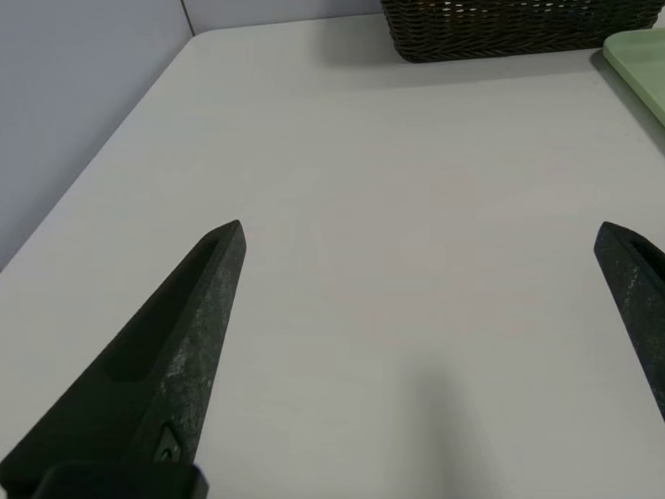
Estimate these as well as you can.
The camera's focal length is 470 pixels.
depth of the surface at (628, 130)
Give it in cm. From where the picture was taken, the surface at (628, 130) is about 31 centimetres away.
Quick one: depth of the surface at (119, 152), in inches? The surface at (119, 152) is at a depth of 16 inches.
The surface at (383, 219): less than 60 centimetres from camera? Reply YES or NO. YES
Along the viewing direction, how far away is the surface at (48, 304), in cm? Measured from the camera, the surface at (48, 304) is 28 centimetres away.
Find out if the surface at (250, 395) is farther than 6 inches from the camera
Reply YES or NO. YES
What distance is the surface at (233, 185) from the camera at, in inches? The surface at (233, 185) sits 13 inches from the camera.
